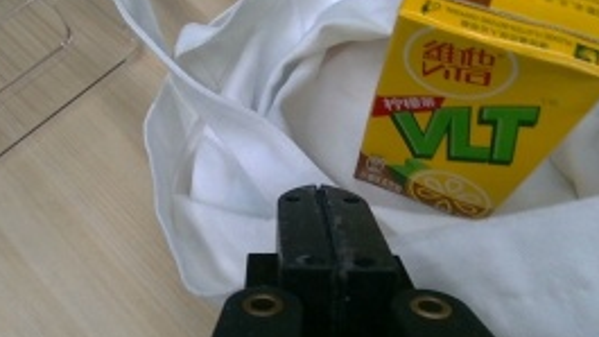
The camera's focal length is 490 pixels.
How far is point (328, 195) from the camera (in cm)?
11.0
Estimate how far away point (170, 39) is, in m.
0.286
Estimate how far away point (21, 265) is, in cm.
22.9
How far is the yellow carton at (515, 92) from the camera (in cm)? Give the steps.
Physical size ≈ 6.1 cm
Edge pixels: (388, 57), (586, 112)
Size in pixels = √((586 - 388)² + (112 - 57)²) = 205 px
Distance = focal length × physical size / size in pixels = 490 × 6.1 / 205 = 14.6 cm
